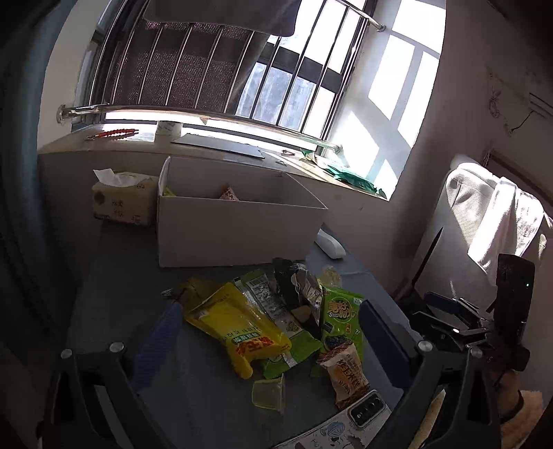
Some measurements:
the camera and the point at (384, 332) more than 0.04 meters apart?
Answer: yes
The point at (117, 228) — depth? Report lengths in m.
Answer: 0.33 meters
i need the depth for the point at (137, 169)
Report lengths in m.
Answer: 0.40 meters
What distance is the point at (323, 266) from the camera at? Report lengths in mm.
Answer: 439 millimeters
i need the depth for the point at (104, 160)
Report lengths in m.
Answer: 0.35 meters
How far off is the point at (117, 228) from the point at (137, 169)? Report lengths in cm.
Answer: 16 centimeters
